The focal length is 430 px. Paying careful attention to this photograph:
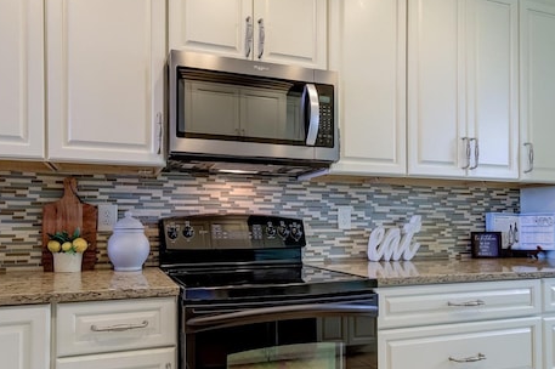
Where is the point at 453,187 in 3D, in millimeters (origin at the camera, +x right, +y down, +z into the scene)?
(1076, 23, 2758)

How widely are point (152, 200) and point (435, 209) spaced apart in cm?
170

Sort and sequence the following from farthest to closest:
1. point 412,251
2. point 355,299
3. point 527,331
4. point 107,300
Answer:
point 412,251 > point 527,331 > point 355,299 > point 107,300

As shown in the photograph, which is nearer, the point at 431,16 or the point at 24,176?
the point at 24,176

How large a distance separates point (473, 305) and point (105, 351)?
153 cm

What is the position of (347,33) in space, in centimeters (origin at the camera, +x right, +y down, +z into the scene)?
(33, -72, 211)

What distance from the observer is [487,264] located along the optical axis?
2.40 meters

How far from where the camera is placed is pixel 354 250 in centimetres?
243

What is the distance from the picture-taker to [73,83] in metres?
1.59

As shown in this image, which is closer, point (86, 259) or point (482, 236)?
point (86, 259)

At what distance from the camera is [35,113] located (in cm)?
154

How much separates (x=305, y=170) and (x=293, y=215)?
0.29 meters

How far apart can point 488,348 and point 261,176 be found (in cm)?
130

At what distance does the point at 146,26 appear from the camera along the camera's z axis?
67.6 inches

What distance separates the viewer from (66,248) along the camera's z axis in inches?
66.5

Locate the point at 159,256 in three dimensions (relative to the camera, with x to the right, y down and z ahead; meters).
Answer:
(-0.56, 0.34, 1.96)

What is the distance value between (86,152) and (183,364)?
0.88 m

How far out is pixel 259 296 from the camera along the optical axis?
151cm

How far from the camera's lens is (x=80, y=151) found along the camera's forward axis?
5.23ft

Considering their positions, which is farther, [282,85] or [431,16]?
[431,16]

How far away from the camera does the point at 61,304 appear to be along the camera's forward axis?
130 cm

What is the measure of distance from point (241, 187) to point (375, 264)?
82 centimetres

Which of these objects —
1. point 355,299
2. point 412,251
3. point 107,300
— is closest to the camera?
point 107,300
